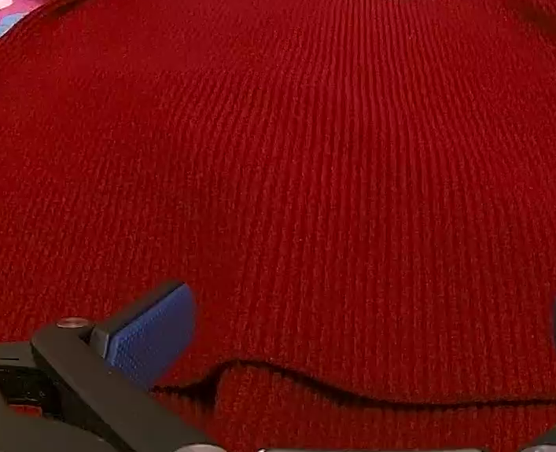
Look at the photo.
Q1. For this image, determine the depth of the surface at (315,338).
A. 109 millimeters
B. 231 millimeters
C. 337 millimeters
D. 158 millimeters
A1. B

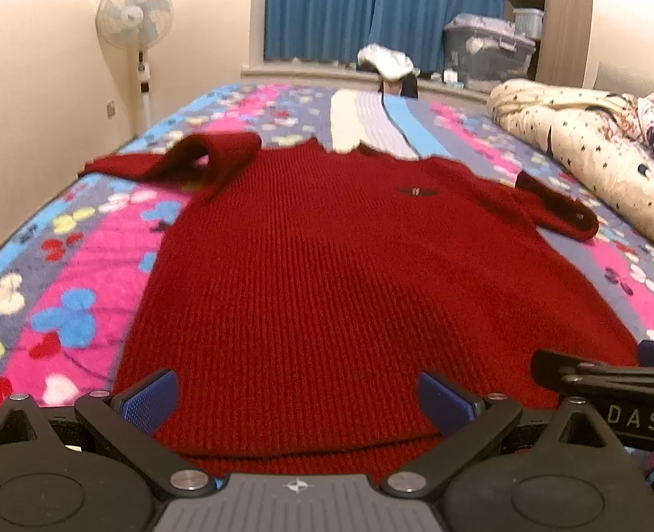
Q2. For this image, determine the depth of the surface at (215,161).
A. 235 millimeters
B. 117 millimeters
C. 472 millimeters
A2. C

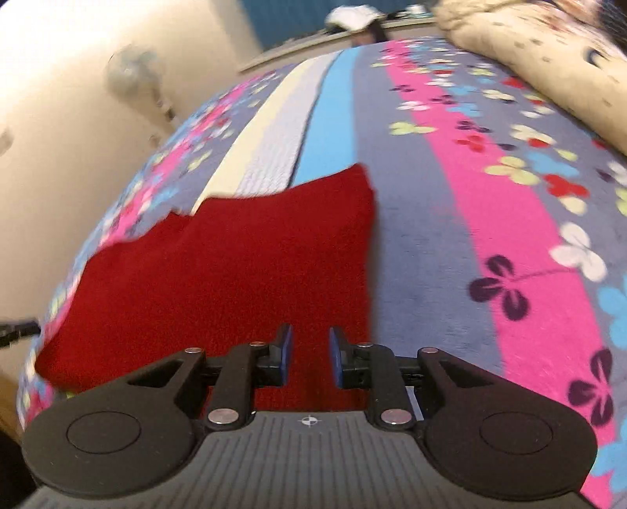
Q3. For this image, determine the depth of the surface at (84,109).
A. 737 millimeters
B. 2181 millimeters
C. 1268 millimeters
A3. C

